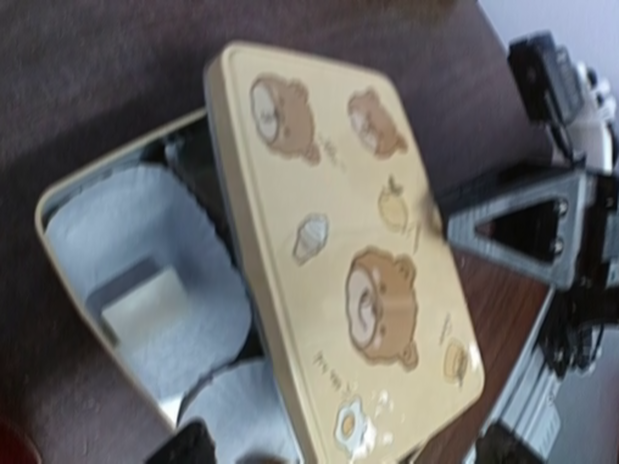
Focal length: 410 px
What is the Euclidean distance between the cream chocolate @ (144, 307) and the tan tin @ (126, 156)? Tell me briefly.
About 6 centimeters apart.
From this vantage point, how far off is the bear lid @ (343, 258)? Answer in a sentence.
I'd estimate 17 centimeters.
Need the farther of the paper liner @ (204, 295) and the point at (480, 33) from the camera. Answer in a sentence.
It would be the point at (480, 33).
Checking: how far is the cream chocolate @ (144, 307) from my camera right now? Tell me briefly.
Estimated at 16 centimeters.
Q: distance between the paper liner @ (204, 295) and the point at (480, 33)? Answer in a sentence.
The distance is about 43 centimeters.
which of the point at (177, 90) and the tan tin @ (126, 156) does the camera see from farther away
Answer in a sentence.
The point at (177, 90) is farther.
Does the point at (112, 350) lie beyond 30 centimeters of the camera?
no
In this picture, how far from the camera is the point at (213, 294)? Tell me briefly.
18 centimeters or so.
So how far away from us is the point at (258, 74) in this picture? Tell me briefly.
Looks like 16 centimeters.
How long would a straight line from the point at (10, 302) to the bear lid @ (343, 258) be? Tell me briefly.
15 centimeters
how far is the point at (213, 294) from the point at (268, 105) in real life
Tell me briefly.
Best guess: 8 centimeters.
